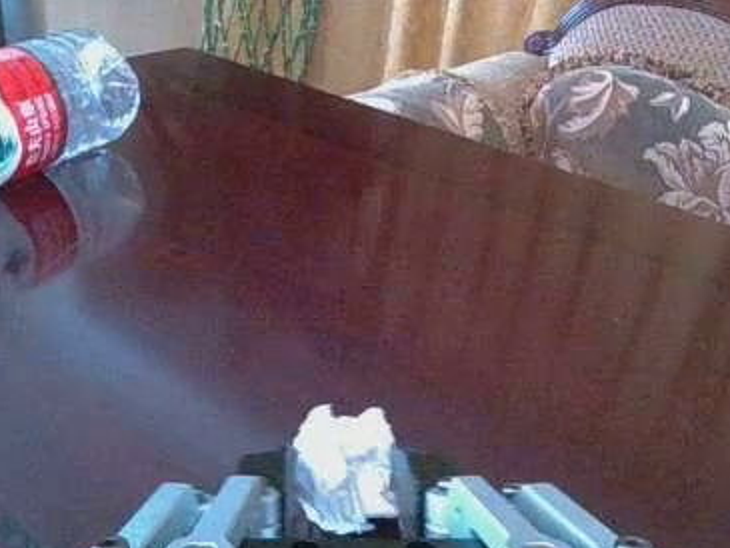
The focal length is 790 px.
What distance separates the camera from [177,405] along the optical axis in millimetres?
258

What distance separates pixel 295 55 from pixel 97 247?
173.8 cm

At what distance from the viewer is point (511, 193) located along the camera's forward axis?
43.3 centimetres

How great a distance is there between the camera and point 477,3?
2.291m

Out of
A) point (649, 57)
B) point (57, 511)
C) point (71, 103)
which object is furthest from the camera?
point (649, 57)

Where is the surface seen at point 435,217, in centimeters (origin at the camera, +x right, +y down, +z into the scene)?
(3.5, -2.9, 39.9)

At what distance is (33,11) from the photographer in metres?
2.323

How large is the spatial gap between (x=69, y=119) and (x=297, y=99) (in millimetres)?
197

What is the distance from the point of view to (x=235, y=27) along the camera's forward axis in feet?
6.667

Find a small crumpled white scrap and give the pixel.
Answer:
[345, 455]

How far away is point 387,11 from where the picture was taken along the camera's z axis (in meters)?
2.494

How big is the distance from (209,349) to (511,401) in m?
0.110

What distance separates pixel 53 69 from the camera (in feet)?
1.254

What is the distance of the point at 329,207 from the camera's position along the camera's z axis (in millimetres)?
398

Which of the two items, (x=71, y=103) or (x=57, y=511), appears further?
(x=71, y=103)

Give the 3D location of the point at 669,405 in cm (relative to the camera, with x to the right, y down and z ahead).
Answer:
(10.6, 4.6, 28.2)

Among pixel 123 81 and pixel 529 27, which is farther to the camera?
pixel 529 27

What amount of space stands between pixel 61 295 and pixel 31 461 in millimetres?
95
